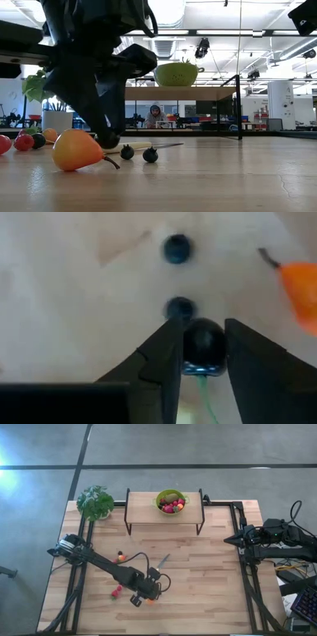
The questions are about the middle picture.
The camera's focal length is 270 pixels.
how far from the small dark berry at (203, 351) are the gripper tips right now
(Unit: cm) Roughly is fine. about 1 centimetre
